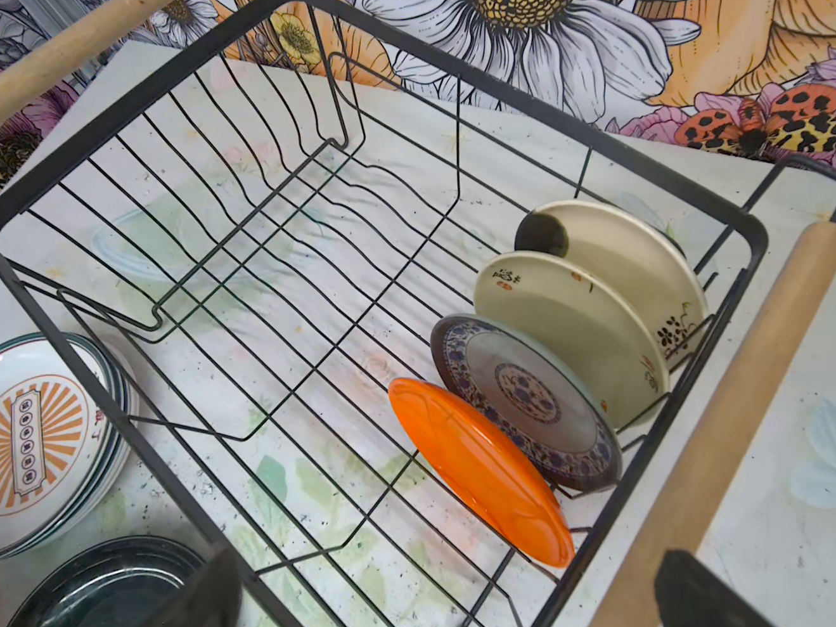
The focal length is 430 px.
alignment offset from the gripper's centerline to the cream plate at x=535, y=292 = 0.062 metres right, 0.021 metres down
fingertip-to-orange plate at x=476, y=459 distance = 0.151 metres
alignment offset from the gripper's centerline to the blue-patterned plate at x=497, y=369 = 0.037 metres right, 0.072 metres down
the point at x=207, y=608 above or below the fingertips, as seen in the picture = below
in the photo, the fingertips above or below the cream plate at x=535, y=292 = below
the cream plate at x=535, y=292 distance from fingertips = 0.218 metres
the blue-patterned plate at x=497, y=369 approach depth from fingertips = 0.199 metres
